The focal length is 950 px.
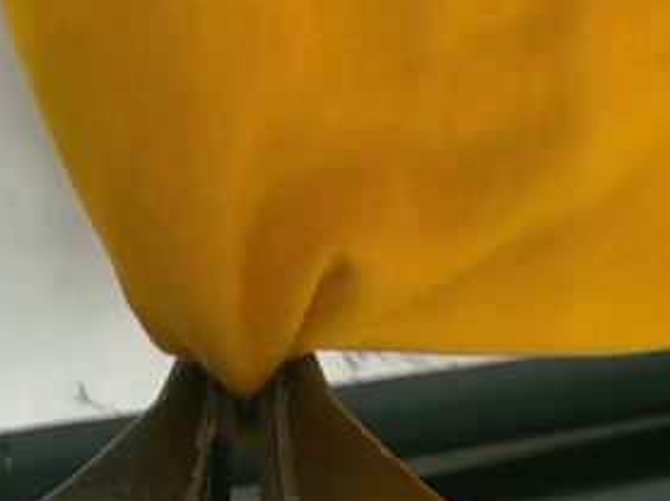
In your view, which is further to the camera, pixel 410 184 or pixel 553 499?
pixel 553 499

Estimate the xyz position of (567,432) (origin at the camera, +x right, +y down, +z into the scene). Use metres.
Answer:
(0.053, 0.041, 0.221)

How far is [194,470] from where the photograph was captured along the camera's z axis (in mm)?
88

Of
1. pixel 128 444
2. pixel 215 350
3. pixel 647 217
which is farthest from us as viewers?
pixel 647 217

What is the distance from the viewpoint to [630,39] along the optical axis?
0.565 ft

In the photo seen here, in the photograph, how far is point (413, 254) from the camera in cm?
16.2

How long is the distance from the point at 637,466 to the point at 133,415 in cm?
12.2

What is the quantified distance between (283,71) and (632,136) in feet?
0.234

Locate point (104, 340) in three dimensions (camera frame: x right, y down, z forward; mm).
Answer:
(-43, 17, 173)

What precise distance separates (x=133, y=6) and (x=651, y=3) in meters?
0.093

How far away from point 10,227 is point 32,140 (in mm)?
16

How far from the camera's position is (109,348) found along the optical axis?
17.4 cm

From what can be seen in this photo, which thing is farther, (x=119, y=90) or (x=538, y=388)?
(x=538, y=388)

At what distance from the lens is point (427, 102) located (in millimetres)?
162

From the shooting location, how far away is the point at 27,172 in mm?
155

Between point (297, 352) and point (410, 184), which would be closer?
point (297, 352)

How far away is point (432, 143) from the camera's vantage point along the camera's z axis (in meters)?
0.163

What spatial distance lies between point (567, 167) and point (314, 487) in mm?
106

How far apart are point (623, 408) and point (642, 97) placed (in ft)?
0.260

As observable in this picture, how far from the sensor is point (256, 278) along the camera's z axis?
143 millimetres

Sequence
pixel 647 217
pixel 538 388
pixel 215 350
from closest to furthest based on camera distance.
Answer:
pixel 215 350 → pixel 647 217 → pixel 538 388

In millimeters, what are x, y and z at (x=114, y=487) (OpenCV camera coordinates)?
(-20, 21, 83)

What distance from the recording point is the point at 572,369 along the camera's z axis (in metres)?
0.212
